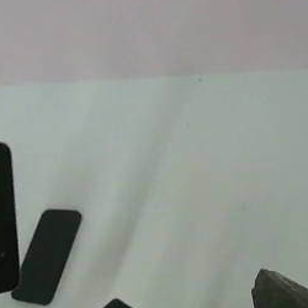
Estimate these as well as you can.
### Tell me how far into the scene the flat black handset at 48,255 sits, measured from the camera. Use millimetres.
The camera is 697 millimetres from the flat black handset at 48,255.

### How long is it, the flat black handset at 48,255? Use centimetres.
I'd say 14.7 centimetres.

